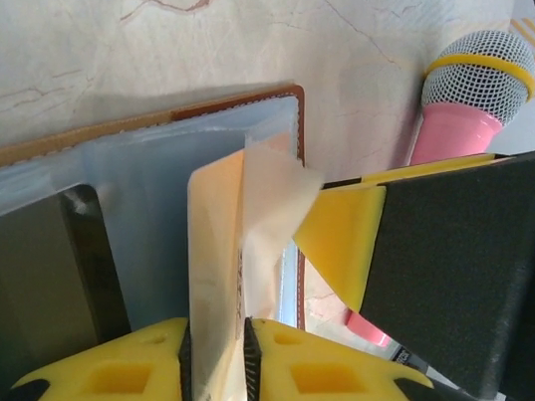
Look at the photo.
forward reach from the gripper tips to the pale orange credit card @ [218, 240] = 0.5 inches
